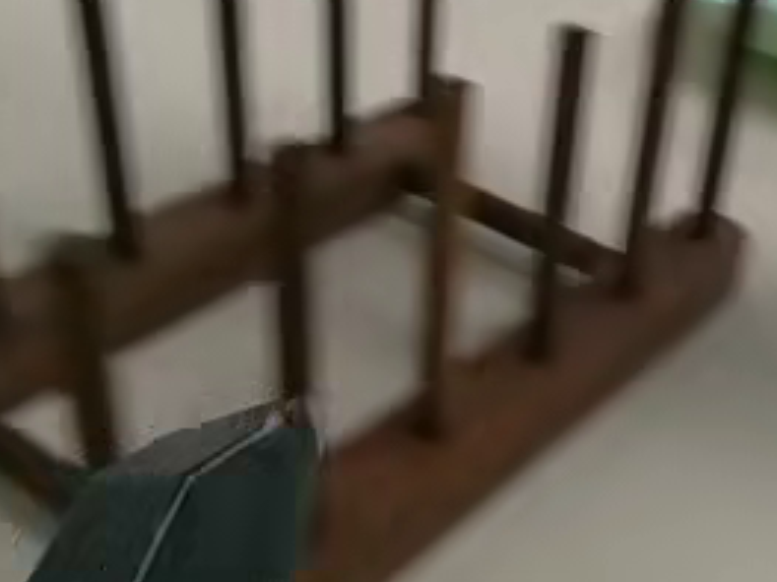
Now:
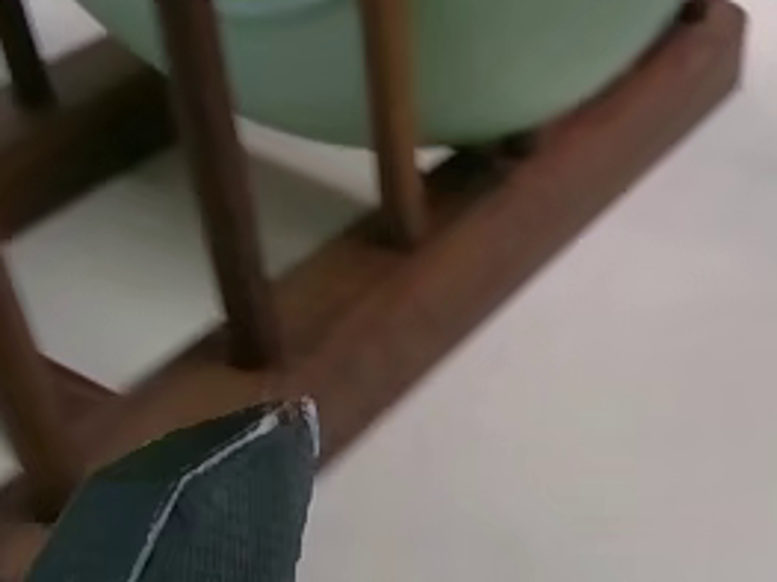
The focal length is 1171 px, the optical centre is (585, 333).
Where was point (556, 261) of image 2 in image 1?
[569, 446]
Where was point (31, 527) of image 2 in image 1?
out of view
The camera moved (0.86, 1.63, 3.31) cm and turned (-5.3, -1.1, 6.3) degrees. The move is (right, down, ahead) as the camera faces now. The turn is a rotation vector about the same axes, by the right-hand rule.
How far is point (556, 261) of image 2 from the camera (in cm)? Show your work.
Match in image 1: (569, 446)
Lens distortion: small
With the camera's turn undone = (569, 446) rotated by (5.3, 1.1, -6.3) degrees = (598, 337)
Shift in y = 337 - 261 = 76 px
Pixels from centre = 337 - 333 = 4 px
Depth = (focal length × move down - pixels from centre × move ahead) / shift = (1171 × 1.63 - 4 × 3.31) / 76 = (1908.73 - 13.24) / 76 = 1895.49 / 76 = 24.9 cm
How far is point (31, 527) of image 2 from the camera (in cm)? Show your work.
Match in image 1: out of view, so can't triangulate
Depth by eye ≈ 15.3 cm
